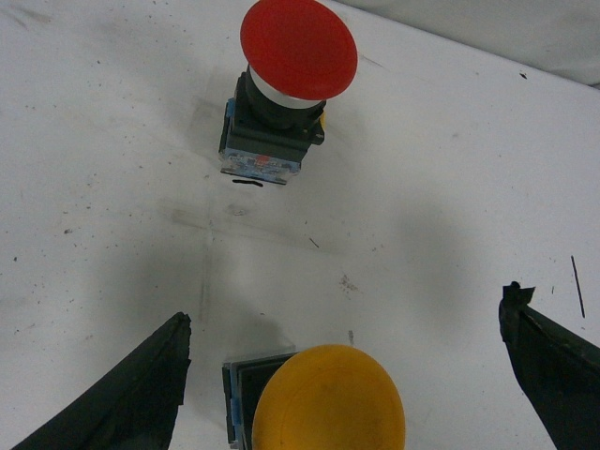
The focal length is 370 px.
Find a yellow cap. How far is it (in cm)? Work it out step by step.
Pixel: (330, 398)
Edges: (261, 397), (399, 397)
Size in the image = 399 − 261 = 138 px
Physical size ≈ 3.5 cm
Depth = focal length × physical size / size in the image = 370 × 3.5 / 138 = 9.4 cm
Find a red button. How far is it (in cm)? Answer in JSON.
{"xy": [298, 46], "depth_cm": 11.8}
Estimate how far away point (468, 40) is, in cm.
25.5
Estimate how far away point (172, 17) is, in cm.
19.4
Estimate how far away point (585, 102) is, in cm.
28.6
